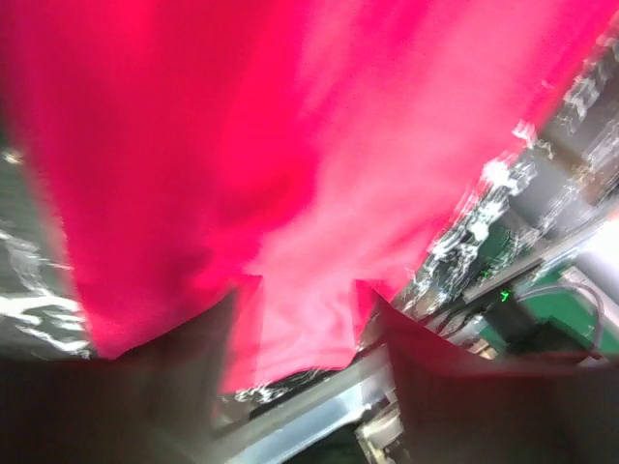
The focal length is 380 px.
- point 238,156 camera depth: 11.4 cm
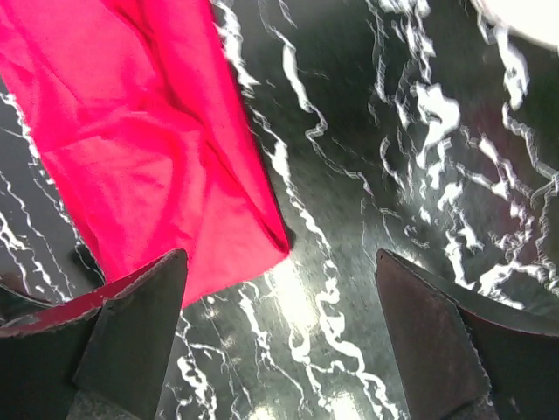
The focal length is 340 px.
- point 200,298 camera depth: 34.1 cm
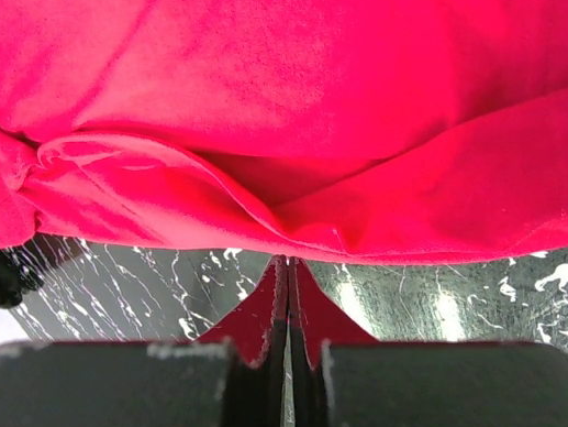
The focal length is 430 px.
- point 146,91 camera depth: 24.3 cm
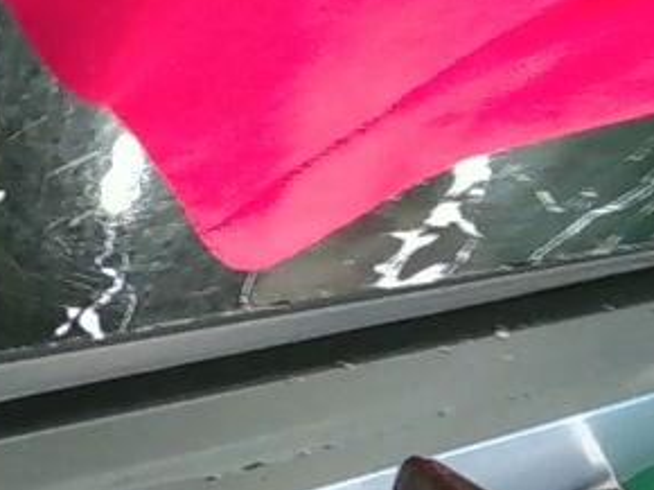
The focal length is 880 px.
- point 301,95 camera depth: 13.7 cm
